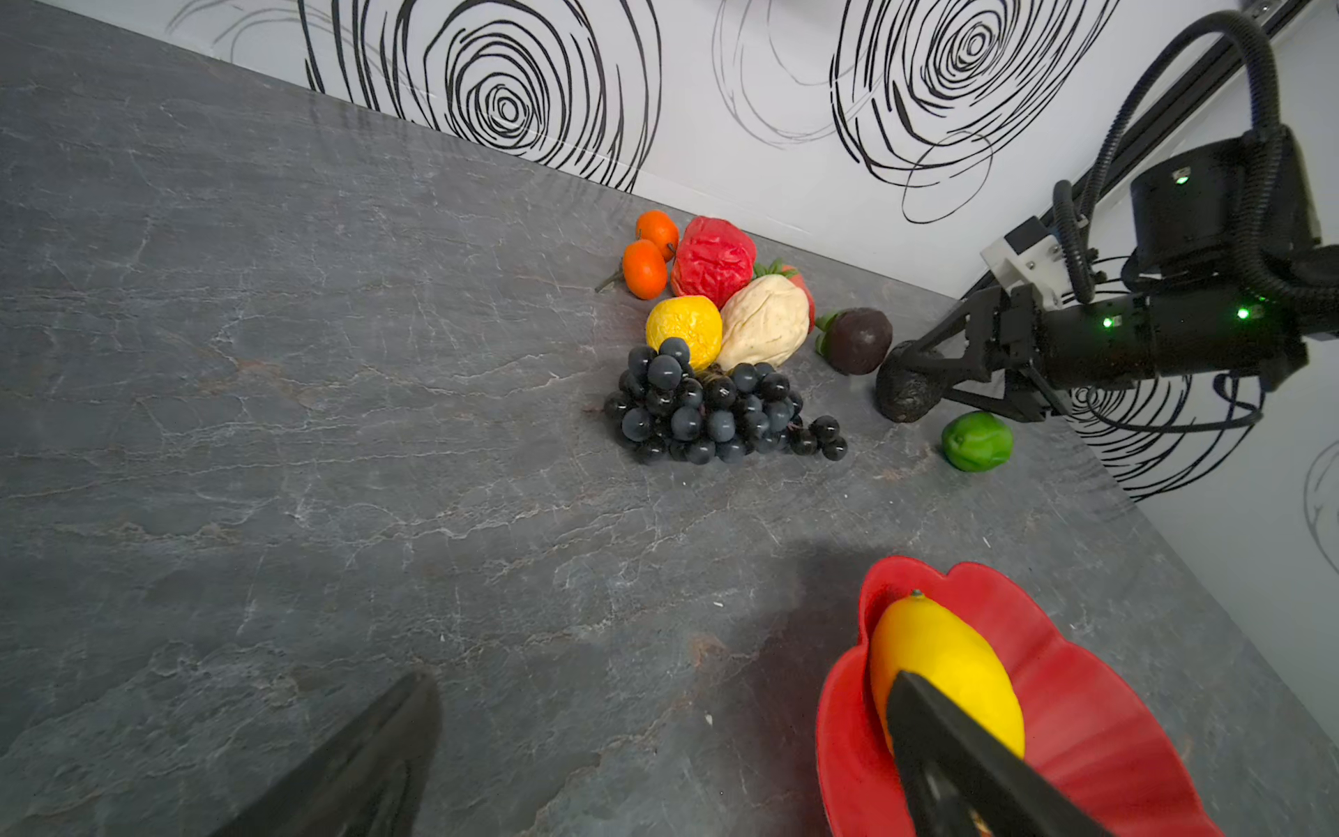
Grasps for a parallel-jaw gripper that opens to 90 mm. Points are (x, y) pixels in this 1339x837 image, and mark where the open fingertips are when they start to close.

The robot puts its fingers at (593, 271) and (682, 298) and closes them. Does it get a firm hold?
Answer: No

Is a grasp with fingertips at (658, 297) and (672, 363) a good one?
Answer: No

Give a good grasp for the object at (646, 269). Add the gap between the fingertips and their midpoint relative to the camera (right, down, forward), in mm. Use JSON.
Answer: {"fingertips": [[611, 260], [657, 311]], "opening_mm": 61, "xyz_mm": [-26, -106, 386]}

